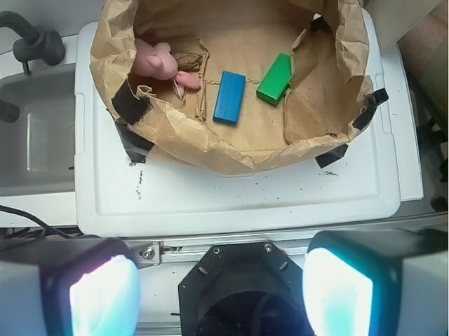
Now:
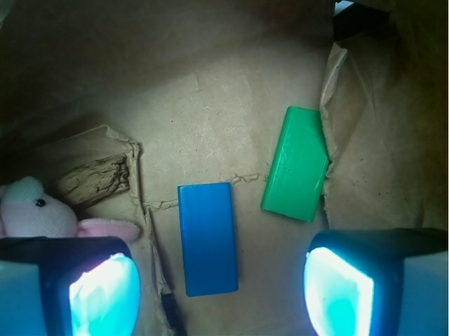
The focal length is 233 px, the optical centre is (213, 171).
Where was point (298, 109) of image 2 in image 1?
[283, 55]
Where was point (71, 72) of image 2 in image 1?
[192, 11]
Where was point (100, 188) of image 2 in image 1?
[189, 62]
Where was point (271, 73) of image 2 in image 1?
[278, 40]
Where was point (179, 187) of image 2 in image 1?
[223, 71]
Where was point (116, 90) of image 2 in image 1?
[205, 27]
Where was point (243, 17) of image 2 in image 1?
[271, 11]
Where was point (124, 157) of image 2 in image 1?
[201, 56]
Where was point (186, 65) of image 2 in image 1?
[240, 25]
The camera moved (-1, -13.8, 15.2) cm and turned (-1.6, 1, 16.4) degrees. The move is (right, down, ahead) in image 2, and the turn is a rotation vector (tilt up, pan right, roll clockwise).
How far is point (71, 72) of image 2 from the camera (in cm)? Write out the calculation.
Match in image 1: (192, 11)
Lens distortion: too large to triangulate
Depth: about 12.2 cm
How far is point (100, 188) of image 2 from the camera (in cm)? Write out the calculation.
Match in image 1: (189, 62)
Lens distortion: small
Corrected for the turn = (189, 62) rotated by (1.6, -1, -16.4) degrees = (153, 66)
Disparity in y = 66 - 188 = -122 px
Pixels from centre = 66 - 171 = -105 px
Depth = (focal length * move down - pixels from centre * move ahead) / disparity = (233 * (-13.8) - (-105) * 15.2) / (-122) = (-3215.4 - (-1596)) / (-122) = -1619.4 / (-122) = 13.3 cm
